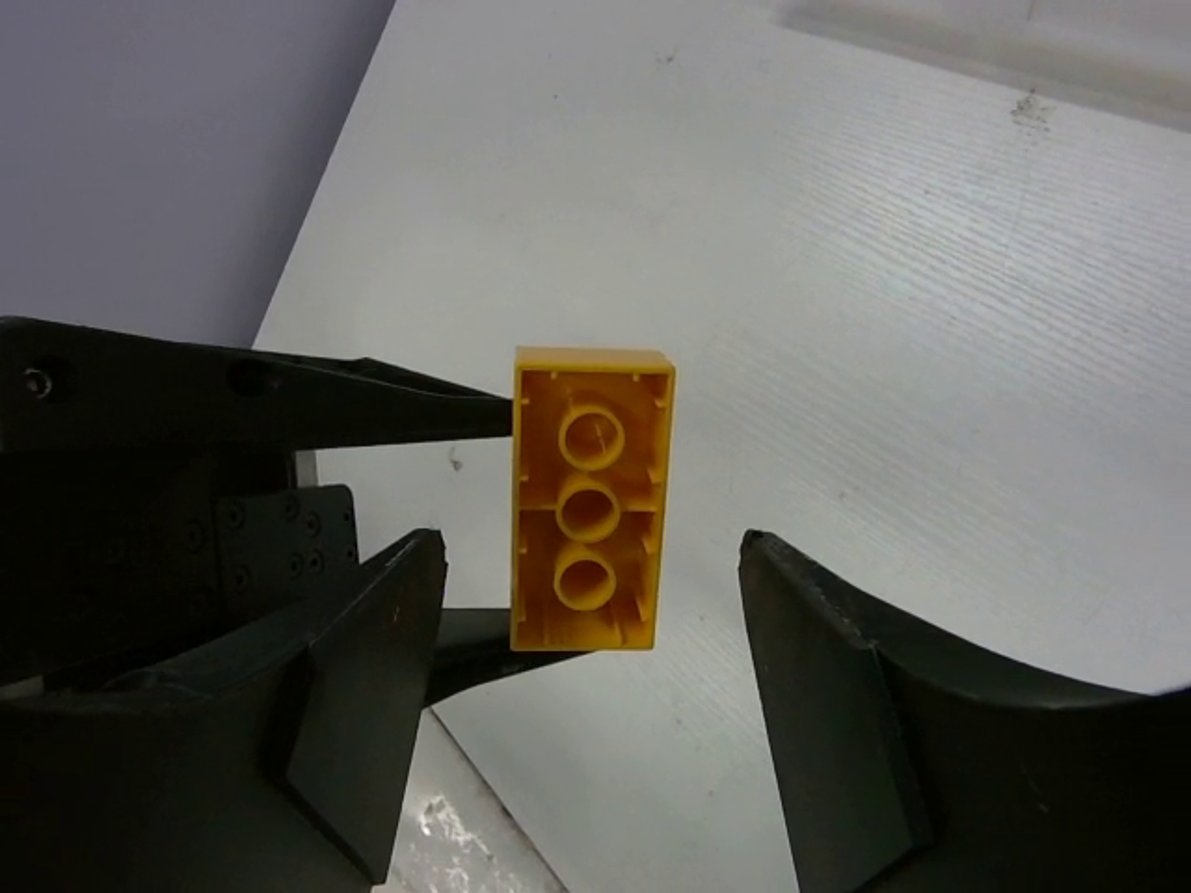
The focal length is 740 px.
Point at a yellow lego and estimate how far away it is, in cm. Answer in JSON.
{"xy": [592, 410], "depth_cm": 14.4}
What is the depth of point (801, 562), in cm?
12.0
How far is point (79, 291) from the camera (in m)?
0.580
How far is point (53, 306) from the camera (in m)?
0.572
